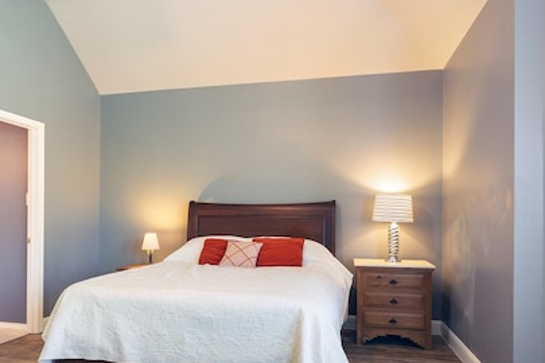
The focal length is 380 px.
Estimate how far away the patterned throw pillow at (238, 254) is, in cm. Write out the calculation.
Edges: (218, 264), (262, 244)
Actual size ≈ 42.8 cm
Size in the image = √((262 − 218)² + (264 − 244)²) = 48 px
Depth = focal length × actual size ÷ size in the image = 380 × 42.8 ÷ 48 = 338.8 cm
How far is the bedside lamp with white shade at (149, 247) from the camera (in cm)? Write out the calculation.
Edges: (154, 232), (148, 263)
Actual size ≈ 33.7 cm
Size in the image = √((154 − 148)² + (263 − 232)²) = 32 px
Depth = focal length × actual size ÷ size in the image = 380 × 33.7 ÷ 32 = 400.2 cm
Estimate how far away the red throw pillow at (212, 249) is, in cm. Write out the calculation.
Edges: (198, 263), (227, 240)
Actual size ≈ 34.3 cm
Size in the image = √((227 − 198)² + (263 − 240)²) = 37 px
Depth = focal length × actual size ÷ size in the image = 380 × 34.3 ÷ 37 = 352.3 cm
